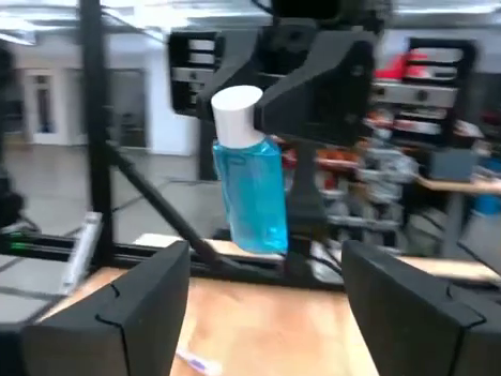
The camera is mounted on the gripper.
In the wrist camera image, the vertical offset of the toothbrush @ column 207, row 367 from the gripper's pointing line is 27.2cm down.
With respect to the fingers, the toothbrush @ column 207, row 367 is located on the left.
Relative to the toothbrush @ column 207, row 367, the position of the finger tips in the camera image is higher.
